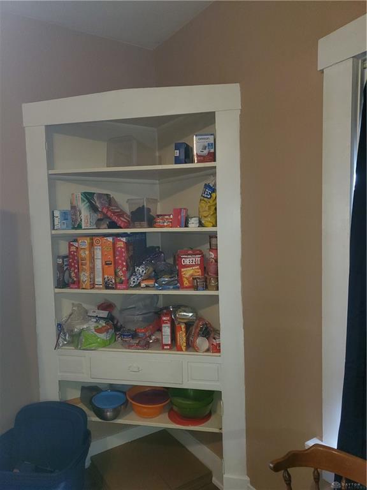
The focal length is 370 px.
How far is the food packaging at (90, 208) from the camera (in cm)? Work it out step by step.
Endpoints: (70, 202), (110, 202)
Actual size ≈ 26.3 cm
Size in the image = 110 - 70 = 40 px
Depth = focal length × actual size / size in the image = 370 × 26.3 / 40 = 243.3 cm
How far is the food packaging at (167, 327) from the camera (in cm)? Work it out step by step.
Endpoints: (165, 309), (167, 349)
Actual size ≈ 23.8 cm
Size in the image = √((167 - 165)² + (349 - 309)²) = 40 px
Depth = focal length × actual size / size in the image = 370 × 23.8 / 40 = 220.2 cm
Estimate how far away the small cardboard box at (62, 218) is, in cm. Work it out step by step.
Endpoints: (62, 209), (62, 230)
Actual size ≈ 12.7 cm
Size in the image = 230 - 209 = 21 px
Depth = focal length × actual size / size in the image = 370 × 12.7 / 21 = 223.8 cm
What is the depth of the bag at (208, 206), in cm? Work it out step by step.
Endpoints: (207, 181), (208, 227)
Actual size ≈ 25.8 cm
Size in the image = √((208 - 207)² + (227 - 181)²) = 46 px
Depth = focal length × actual size / size in the image = 370 × 25.8 / 46 = 207.5 cm
